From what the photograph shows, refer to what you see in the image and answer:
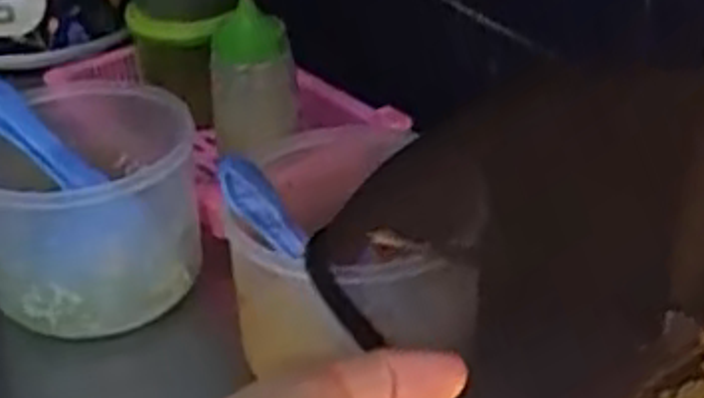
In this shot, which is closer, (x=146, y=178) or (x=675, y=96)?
(x=675, y=96)

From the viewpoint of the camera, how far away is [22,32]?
3.617 feet

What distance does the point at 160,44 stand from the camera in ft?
3.17

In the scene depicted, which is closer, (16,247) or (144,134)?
(16,247)

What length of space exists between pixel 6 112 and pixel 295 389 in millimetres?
597

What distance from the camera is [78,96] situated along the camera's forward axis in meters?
0.86

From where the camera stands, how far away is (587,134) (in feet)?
1.88

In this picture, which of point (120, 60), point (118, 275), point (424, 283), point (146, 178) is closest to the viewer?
point (424, 283)

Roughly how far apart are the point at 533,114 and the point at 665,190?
0.16 metres

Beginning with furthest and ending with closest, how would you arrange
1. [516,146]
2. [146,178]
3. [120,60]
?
[120,60] > [146,178] > [516,146]

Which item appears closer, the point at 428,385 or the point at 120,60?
the point at 428,385

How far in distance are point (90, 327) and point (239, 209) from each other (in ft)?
0.51

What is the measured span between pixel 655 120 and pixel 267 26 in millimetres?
343

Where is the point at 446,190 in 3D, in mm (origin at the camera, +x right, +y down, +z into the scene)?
(46, -4, 540)

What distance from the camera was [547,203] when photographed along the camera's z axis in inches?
23.97

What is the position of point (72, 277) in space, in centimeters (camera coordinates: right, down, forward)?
(-19.6, 5.5, 77.7)

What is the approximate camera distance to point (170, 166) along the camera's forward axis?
737mm

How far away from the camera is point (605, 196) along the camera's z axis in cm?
62.8

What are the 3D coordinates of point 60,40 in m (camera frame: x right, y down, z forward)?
(-0.293, -0.159, 1.120)

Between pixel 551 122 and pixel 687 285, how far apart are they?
0.724ft

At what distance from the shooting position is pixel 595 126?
0.57 meters

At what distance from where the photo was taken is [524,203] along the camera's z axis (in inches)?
23.60

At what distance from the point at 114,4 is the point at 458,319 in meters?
0.57
